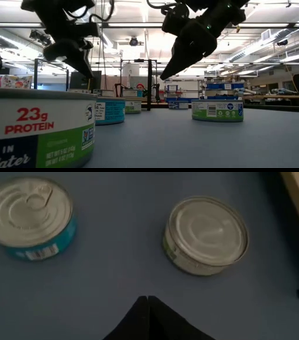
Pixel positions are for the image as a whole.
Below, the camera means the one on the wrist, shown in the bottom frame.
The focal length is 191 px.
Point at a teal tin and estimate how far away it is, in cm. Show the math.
Pixel: (27, 213)
Opposite edges: (10, 180), (48, 257)
Size in pixels = √((48 − 10)² + (257 − 180)²) = 86 px
True size ≈ 8.9 cm
Depth = focal length × true size / size in pixels = 191 × 8.9 / 86 = 19.8 cm
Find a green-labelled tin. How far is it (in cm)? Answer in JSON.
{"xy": [207, 232], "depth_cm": 19.5}
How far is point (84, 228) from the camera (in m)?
0.22
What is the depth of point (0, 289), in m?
0.18
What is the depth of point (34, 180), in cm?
19.6
